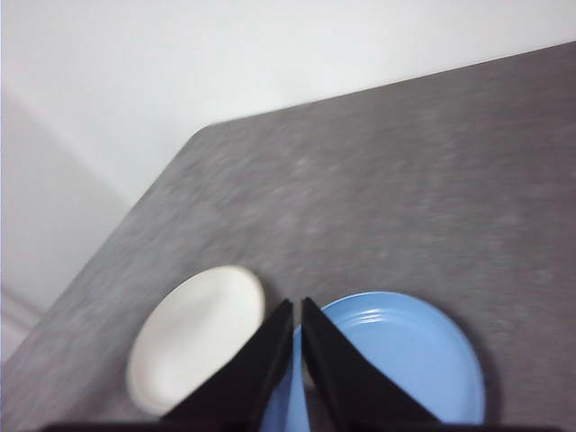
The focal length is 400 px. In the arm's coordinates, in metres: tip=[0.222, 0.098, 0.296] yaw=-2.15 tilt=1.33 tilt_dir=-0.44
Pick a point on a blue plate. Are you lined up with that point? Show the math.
Blue plate: pixel (396, 361)
Going straight down, the gripper lands: below the image
Gap right in the image ≈ -0.036 m
Gap up in the image ≈ 0.146 m
Image right, in the arm's axes = (cos(yaw), sin(yaw)) = (cos(-2.15), sin(-2.15)) = (-0.547, -0.837)
Image up, in the arm's axes = (-sin(yaw), cos(yaw)) = (0.837, -0.547)
Move = gap right × image right + gap up × image up = -0.036 × (-0.547, -0.837) + 0.146 × (0.837, -0.547) = (0.142, -0.050) m
Target = tip + move = (0.222, 0.098) + (0.142, -0.050) = (0.364, 0.048) m
Distance to move = √(0.142² + (-0.050)²) = 0.151 m
Lined up (within 0.02 m)? 0.151 ≥ 0.02, so no
